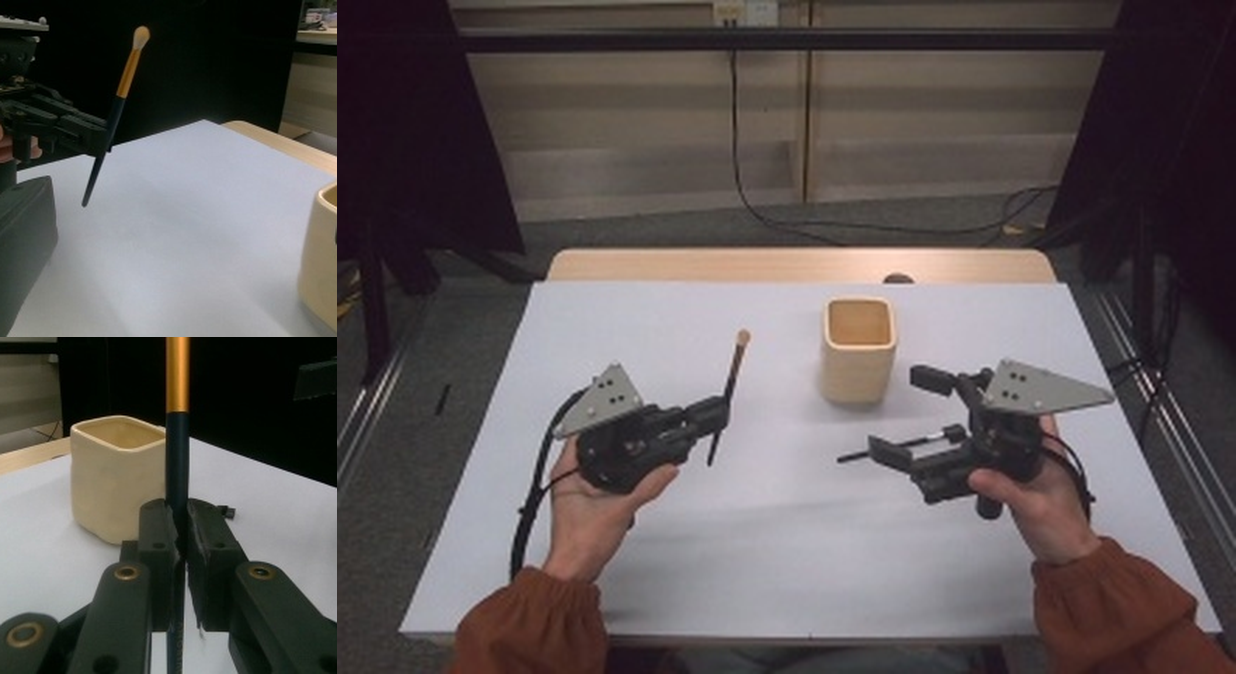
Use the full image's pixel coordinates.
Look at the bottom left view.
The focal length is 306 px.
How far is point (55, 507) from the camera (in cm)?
36.4
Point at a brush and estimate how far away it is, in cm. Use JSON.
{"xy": [176, 379], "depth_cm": 8.4}
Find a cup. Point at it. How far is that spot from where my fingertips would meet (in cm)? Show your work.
Where the fingertips would meet: at (173, 525), depth ~ 11.4 cm
Cup: at (112, 478), depth ~ 27.3 cm
Ahead = object depth - fingertip depth = 27.3 - 11.4 = 15.9 cm
Right of the fingertips ~ -4.1 cm
Down from the fingertips ~ -3.2 cm
Total distance = sqrt(ahead**2 + right**2 + down**2) = sqrt(15.9**2 + (-4.1)**2 + (-3.2)**2) = 16.7 cm
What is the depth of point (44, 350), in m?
1.178
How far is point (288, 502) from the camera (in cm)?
45.2
